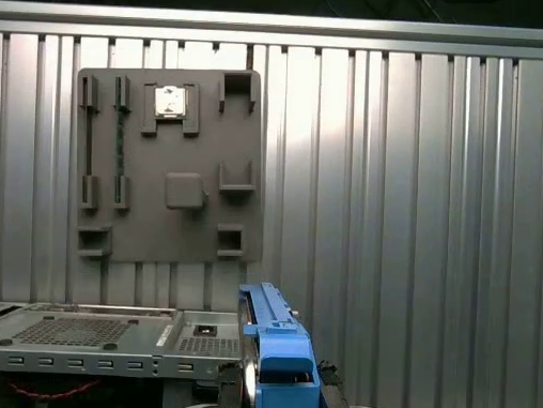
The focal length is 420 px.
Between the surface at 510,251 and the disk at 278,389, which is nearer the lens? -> disk at 278,389
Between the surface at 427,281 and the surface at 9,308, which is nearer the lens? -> surface at 9,308
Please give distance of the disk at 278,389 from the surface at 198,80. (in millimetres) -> 411
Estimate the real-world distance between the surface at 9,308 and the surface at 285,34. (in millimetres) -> 431
